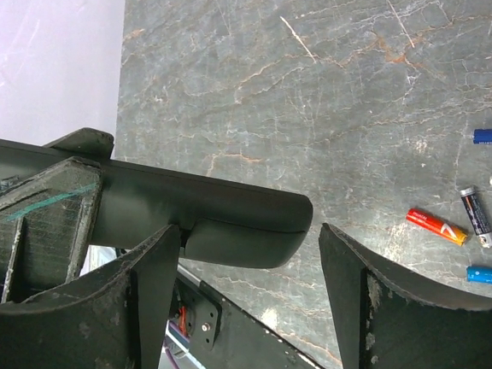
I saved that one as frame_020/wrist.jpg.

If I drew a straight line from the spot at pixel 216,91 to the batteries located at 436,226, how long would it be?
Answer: 0.289 m
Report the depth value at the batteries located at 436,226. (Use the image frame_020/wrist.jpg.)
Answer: 0.244 m
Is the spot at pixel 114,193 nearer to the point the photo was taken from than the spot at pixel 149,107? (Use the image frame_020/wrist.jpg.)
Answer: Yes
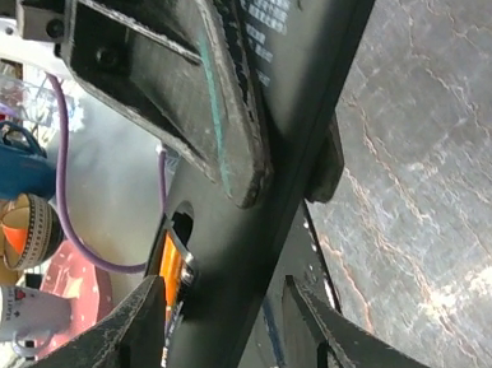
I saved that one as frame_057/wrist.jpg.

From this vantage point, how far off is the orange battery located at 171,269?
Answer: 0.149 m
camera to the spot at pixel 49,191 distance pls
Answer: 0.760 m
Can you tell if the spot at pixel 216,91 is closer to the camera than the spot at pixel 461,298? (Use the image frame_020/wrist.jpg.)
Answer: No
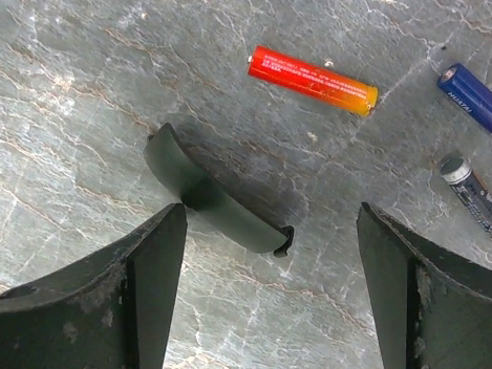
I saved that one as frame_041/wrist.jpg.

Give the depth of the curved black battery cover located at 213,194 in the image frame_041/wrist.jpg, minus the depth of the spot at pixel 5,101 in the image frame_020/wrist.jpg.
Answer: -0.396 m
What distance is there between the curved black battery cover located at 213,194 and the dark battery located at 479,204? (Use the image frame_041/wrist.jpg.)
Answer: 0.094 m
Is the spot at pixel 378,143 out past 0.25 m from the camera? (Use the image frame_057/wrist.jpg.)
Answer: Yes
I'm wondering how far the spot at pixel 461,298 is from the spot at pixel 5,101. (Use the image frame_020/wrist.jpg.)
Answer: 0.654 m
